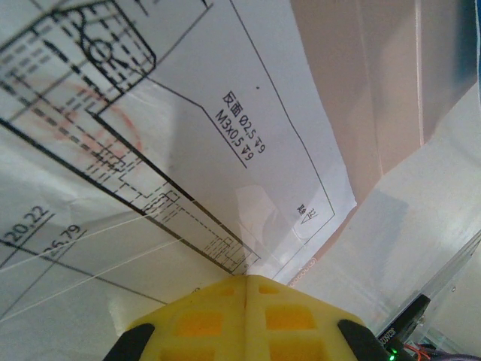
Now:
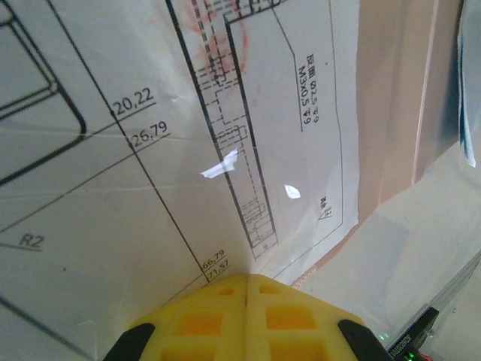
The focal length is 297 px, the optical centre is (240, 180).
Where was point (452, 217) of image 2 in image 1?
[437, 208]
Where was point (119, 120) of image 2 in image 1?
moved
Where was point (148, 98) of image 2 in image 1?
moved
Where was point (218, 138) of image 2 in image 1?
moved
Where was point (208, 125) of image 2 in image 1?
moved
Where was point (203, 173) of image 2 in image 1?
moved
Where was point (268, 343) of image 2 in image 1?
on the gripper
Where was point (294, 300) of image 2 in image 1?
on the gripper
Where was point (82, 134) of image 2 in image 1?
out of view
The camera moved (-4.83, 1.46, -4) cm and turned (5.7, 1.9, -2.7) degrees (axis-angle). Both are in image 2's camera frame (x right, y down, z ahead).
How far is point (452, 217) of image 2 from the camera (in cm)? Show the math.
Same point in image 1: (437, 208)
Lens distortion: small
Corrected for the turn = (437, 208) rotated by (-5.7, -1.9, 2.7) degrees = (424, 246)
Parallax in y = 246 − 217 = 29 px
Pixels from centre = 246 − 180 = 66 px
Depth = (focal length × move down − pixels from centre × move ahead) / parallax = (297 × 1.46 − 66 × (-4)) / 29 = (433.62 − (-264)) / 29 = 697.62 / 29 = 24.1 cm
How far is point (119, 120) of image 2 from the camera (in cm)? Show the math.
Same point in image 1: it moved, so can't triangulate
Depth ≈ 5.5 cm
